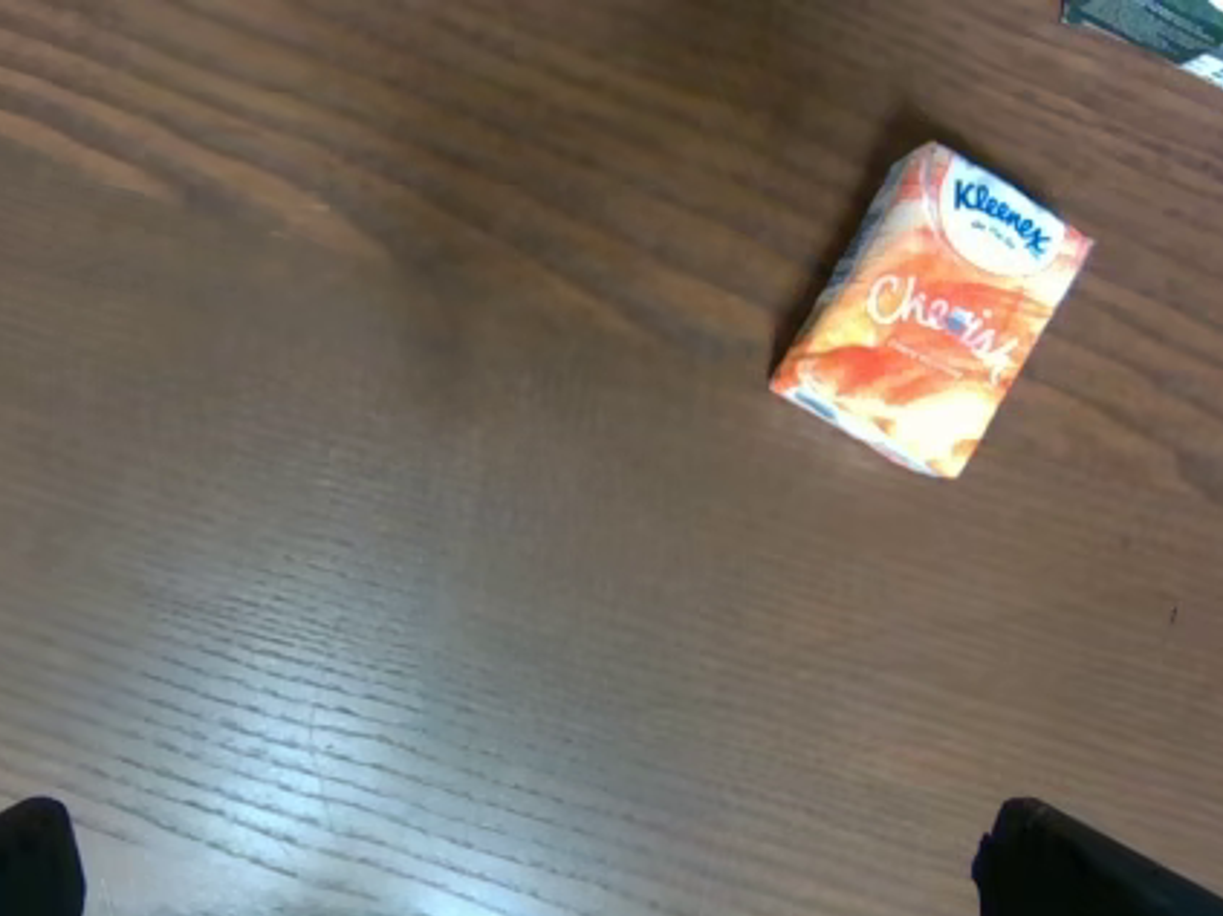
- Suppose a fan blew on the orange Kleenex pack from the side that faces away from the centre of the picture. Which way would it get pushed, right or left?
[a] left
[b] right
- a
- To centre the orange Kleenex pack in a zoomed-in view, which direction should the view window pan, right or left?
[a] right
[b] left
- a
